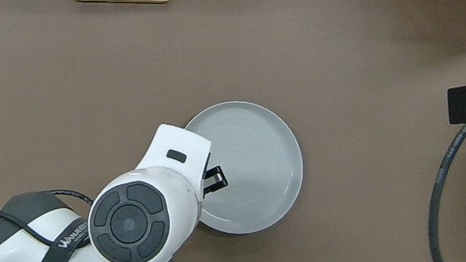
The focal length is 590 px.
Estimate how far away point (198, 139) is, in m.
0.655
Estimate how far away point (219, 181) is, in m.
0.742
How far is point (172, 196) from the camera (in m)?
0.528
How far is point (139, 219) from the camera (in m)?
0.503
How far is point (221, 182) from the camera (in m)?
0.740
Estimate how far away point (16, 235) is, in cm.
55.3
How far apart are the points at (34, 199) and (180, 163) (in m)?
0.161
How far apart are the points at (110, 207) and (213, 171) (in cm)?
26.4
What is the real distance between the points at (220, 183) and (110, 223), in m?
0.267
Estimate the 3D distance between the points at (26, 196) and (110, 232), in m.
0.120
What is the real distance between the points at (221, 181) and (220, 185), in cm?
0.6
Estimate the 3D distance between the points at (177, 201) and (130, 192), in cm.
4.8
